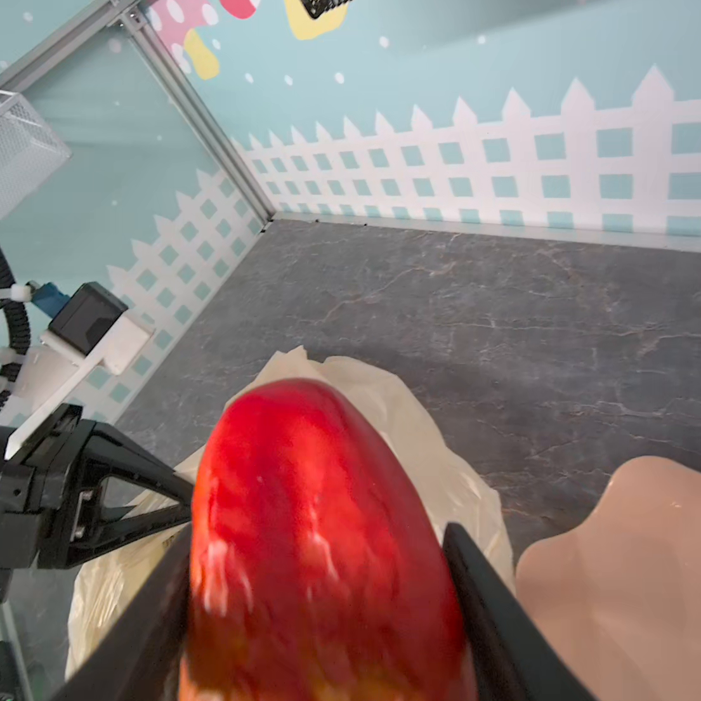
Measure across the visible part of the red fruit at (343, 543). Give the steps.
True size ≈ 4.5 cm
Edge pixels: (191, 543), (439, 543)
Size in pixels = 439 − 191 = 248 px
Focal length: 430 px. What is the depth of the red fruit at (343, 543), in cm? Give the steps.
Distance = focal length × true size / size in pixels = 430 × 4.5 / 248 = 7.8 cm
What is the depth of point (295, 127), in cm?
69.2
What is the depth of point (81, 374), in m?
0.235
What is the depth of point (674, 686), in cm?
25.4
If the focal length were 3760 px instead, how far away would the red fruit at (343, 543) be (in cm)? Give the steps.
Distance = focal length × true size / size in pixels = 3760 × 4.5 / 248 = 68.2 cm
